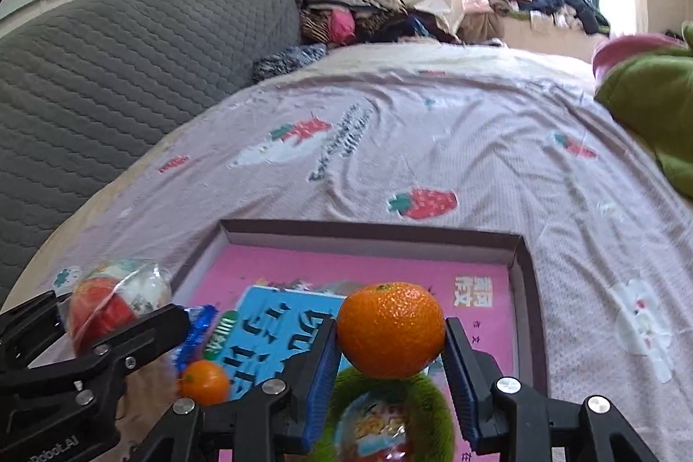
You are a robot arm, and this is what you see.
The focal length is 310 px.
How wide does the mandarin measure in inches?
1.5 inches
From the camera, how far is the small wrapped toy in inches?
4.5 inches
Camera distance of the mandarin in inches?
3.9 inches
